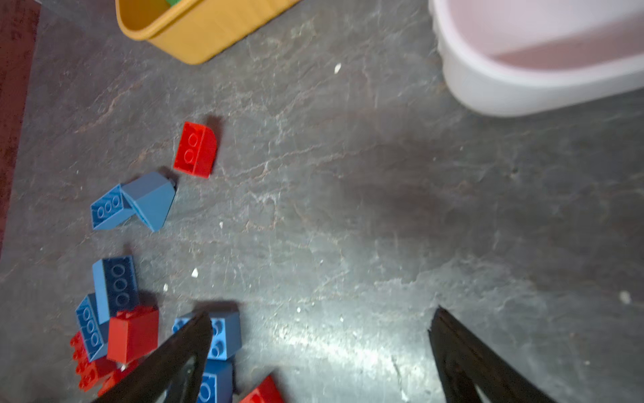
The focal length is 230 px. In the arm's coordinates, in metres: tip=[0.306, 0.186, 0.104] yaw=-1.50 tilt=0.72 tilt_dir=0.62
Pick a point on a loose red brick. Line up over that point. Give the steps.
Loose red brick: at (195, 150)
Where the gripper would land: (364, 279)
Error right in the image: about -0.169 m
Error up in the image: about 0.113 m
Image right, in the arm's axes = (cos(yaw), sin(yaw)) = (cos(-1.50), sin(-1.50)) = (0.071, -0.997)
Image up, in the arm's axes = (-sin(yaw), cos(yaw)) = (0.997, 0.071)
Move = error right * image right + error up * image up = -0.169 * (0.071, -0.997) + 0.113 * (0.997, 0.071) = (0.101, 0.177) m
New position = tip + move = (0.306, 0.186) + (0.101, 0.177) = (0.407, 0.363) m
Distance to move = sqrt(0.101^2 + 0.177^2) = 0.204 m
Lined up before the move (within 0.02 m)? 0.204 >= 0.02, so no
